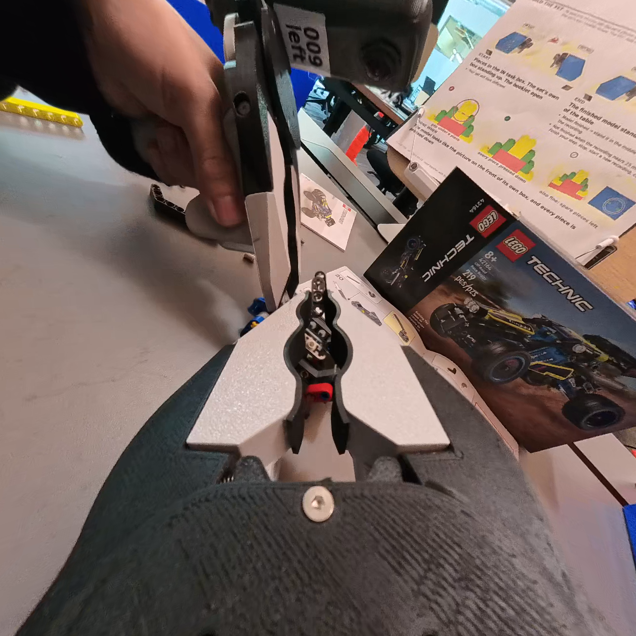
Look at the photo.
**Question:** From where the camera stands, is point (556, 475) or point (151, 128) closer? Reply in plain English.
**Answer:** point (151, 128)

**Question:** Not the pixel distance, the real one: how far is point (442, 123) from point (556, 475)? Measure in meters. Reply in plain English.
**Answer:** Looks like 0.440 m.

**Question:** Is point (520, 424) nearer the camera than point (500, 201), or is it the reverse? Reply in plain English.
**Answer:** Point (520, 424) is in front.

